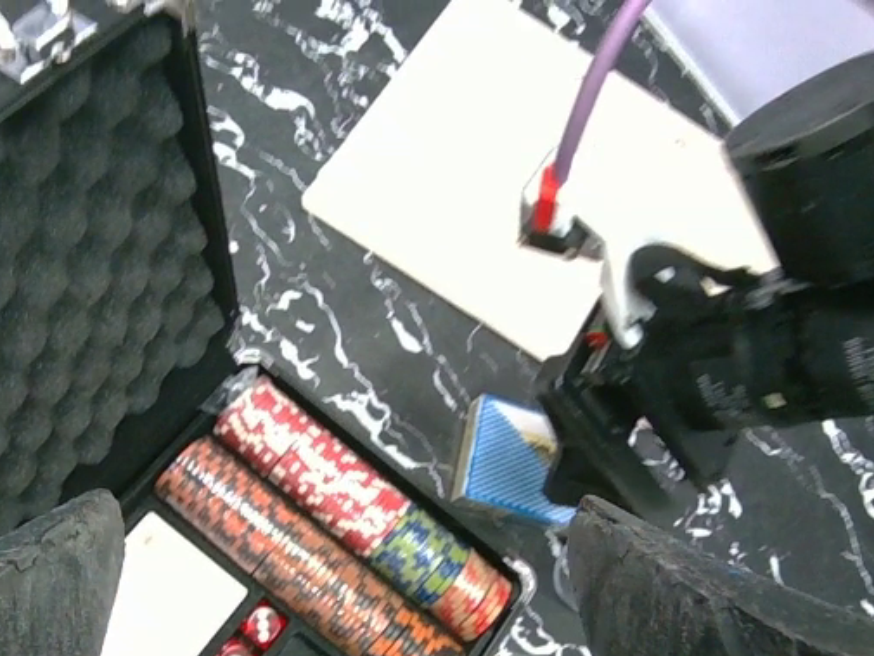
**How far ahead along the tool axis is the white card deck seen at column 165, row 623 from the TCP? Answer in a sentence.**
The along-axis distance from the fingertips to the white card deck seen at column 165, row 623 works out to 7.7 centimetres.

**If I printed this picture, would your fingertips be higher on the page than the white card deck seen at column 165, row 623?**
Yes.

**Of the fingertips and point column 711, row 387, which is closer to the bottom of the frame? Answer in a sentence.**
The fingertips are nearer the bottom of the frame than point column 711, row 387.

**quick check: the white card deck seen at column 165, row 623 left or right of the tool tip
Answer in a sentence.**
To line up with the white card deck seen at column 165, row 623, the gripper must shift left.

